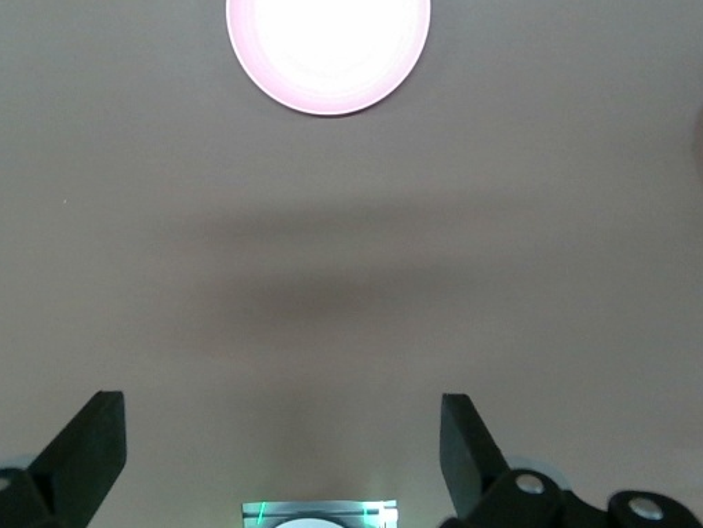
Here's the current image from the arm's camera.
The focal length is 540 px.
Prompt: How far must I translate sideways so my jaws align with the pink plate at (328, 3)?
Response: 20 mm right

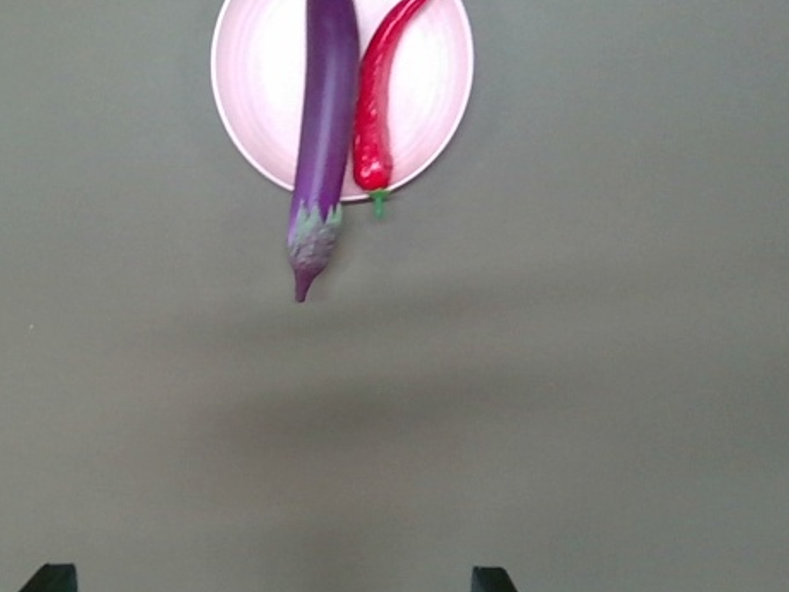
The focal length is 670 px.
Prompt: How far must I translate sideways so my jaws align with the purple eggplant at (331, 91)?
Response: 19 mm right

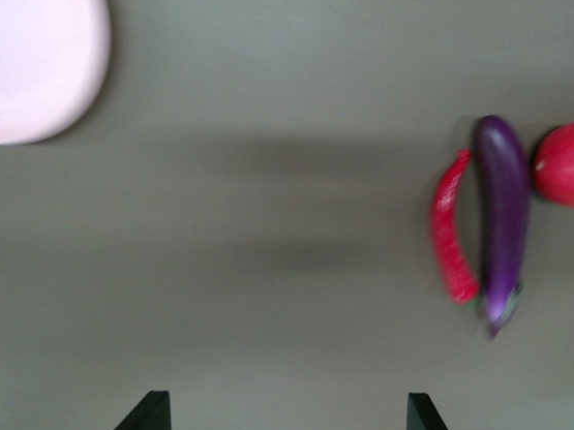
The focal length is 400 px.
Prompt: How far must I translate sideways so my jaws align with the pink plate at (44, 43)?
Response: 196 mm left

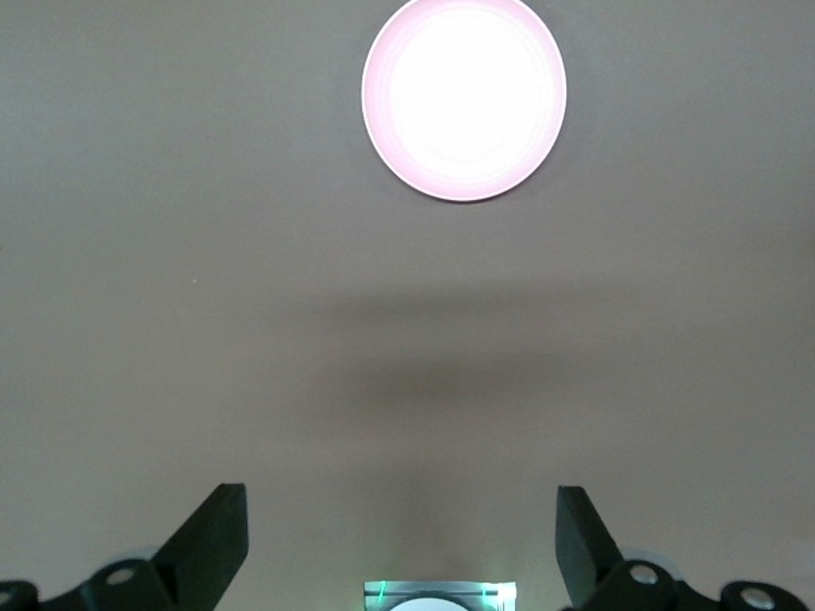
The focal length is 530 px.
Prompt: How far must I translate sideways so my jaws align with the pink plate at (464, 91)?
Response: 37 mm right

